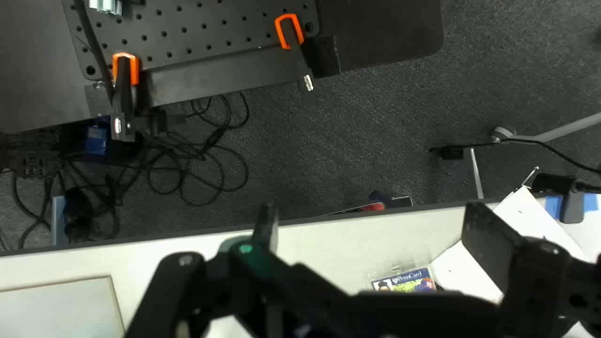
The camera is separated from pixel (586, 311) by 11.3 centimetres.
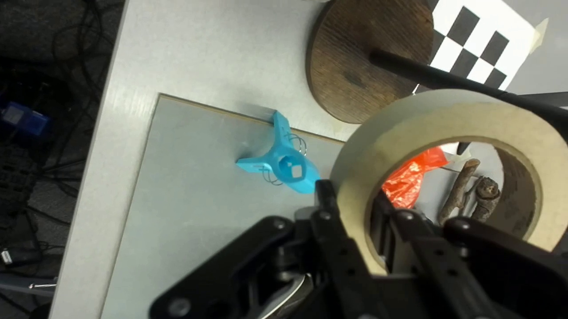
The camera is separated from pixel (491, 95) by 25.8 centimetres.
